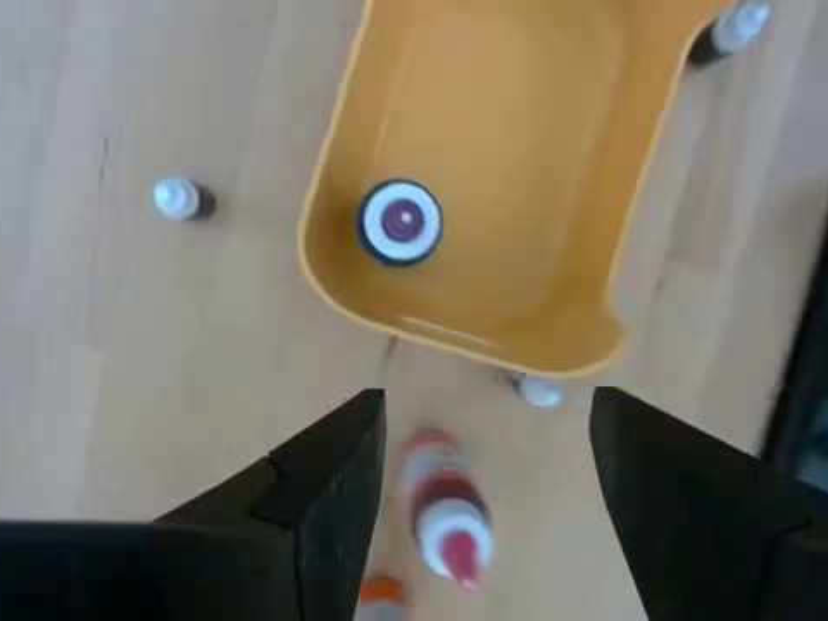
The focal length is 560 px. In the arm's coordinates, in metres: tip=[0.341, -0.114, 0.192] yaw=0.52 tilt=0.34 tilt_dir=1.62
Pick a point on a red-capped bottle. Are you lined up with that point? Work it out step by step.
Red-capped bottle: at (447, 516)
Going straight down, the gripper lands at: (384, 334)
Offset right in the image ~ 0.016 m
Offset up in the image ~ -0.066 m
Image right, in the arm's axes = (cos(yaw), sin(yaw)) = (cos(0.52), sin(0.52)) = (0.868, 0.497)
Image up, in the arm's axes = (-sin(yaw), cos(yaw)) = (-0.497, 0.868)
Move = offset right * image right + offset up * image up = 0.016 * (0.868, 0.497) + (-0.066) * (-0.497, 0.868) = (0.047, -0.049) m
Target = tip + move = (0.341, -0.114) + (0.047, -0.049) = (0.388, -0.163) m
Distance to move = sqrt(0.047**2 + (-0.049)**2) = 0.068 m
Lined up (within 0.02 m)? 0.068 >= 0.02, so no
